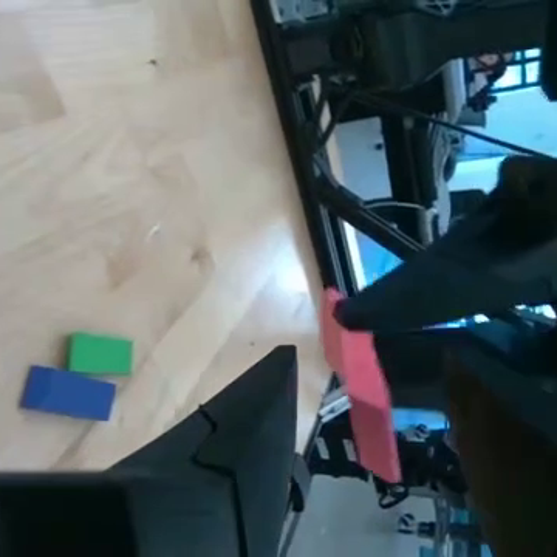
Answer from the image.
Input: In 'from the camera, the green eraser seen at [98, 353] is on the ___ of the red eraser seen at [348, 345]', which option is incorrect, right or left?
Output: Right.
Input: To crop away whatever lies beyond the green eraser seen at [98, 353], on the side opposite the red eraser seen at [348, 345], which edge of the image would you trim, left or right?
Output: Left.
